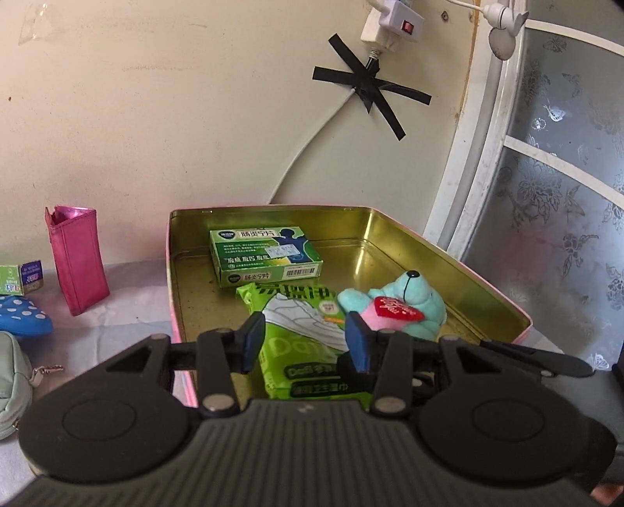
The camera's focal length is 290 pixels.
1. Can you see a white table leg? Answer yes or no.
No
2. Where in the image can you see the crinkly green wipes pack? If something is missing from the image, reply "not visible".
296,308
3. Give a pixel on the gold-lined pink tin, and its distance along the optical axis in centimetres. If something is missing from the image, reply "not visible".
273,211, 37.4 centimeters
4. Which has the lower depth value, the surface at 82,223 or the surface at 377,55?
surface at 82,223
